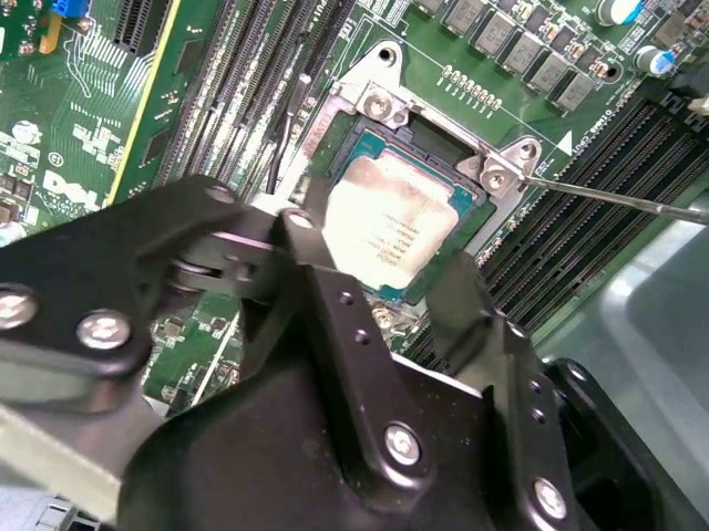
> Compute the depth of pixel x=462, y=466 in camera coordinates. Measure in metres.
0.073 metres
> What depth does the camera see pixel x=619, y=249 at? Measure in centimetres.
16.1 centimetres
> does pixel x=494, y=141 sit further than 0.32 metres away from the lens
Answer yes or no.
no
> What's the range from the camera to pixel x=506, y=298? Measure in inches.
7.0 inches
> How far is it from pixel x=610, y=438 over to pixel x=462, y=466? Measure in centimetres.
4.6 centimetres
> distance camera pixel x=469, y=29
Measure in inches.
5.0 inches
